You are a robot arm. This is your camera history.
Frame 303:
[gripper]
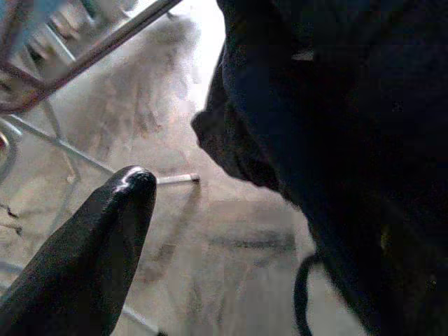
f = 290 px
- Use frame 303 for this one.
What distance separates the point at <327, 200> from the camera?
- about 7.8 centimetres
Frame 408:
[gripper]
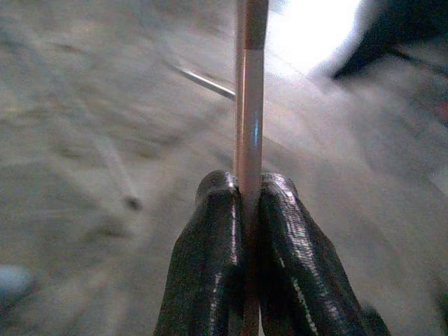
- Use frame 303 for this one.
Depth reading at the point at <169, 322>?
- about 76.5 centimetres
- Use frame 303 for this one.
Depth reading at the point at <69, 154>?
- about 80.4 centimetres
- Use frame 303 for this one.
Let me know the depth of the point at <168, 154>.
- about 111.7 centimetres
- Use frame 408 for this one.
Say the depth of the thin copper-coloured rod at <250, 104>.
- about 7.5 centimetres
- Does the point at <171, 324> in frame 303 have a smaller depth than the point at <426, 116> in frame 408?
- yes
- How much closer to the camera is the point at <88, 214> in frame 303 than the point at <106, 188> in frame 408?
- 75.5 centimetres
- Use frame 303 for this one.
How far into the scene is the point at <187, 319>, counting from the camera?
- about 76.1 centimetres
